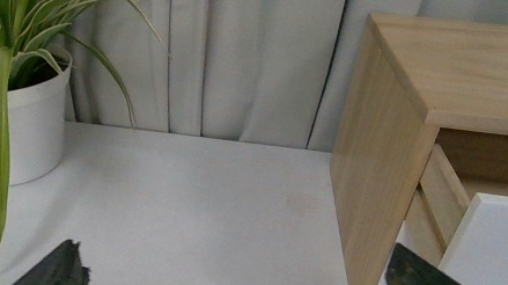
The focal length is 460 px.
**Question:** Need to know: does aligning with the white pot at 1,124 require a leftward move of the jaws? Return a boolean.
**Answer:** true

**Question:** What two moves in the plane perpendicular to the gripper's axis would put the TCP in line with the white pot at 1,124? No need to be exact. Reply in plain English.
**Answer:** Go 7 inches left and 4 inches down.

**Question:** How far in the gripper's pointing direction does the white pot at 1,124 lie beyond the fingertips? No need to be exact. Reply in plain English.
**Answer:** About 12 inches.

